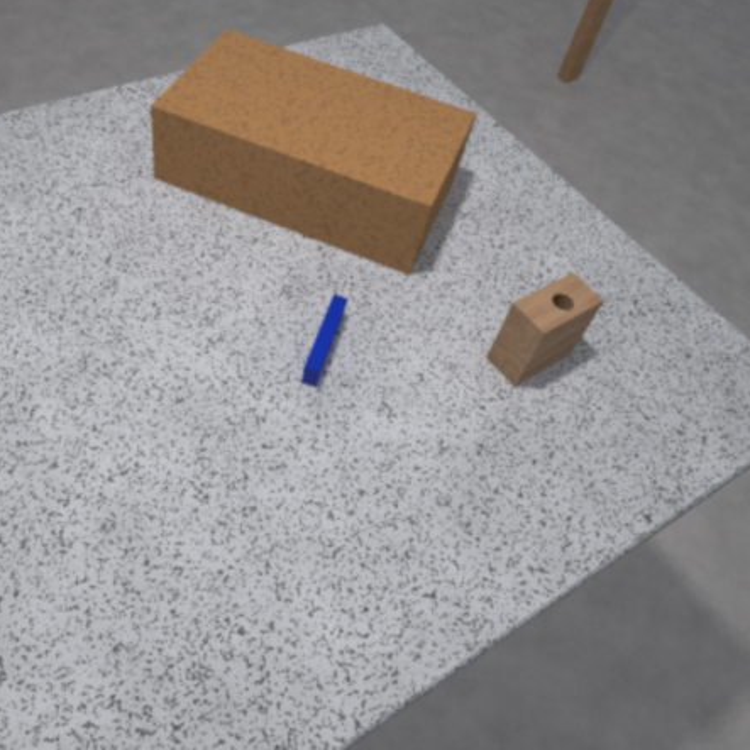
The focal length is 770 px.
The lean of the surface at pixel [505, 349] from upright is 0 degrees.
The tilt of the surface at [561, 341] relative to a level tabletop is 90 degrees.
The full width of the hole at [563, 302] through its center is 1.6 centimeters.
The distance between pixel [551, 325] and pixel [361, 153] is 20.4 centimeters.
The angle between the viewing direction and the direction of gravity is 38 degrees.
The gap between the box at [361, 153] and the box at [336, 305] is 6.8 centimeters.
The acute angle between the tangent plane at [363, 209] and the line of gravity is 0 degrees.
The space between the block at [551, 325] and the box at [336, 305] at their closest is 11.5 centimeters.
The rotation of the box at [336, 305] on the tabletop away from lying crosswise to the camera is 75 degrees.
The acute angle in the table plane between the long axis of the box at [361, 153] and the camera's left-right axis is 20 degrees.
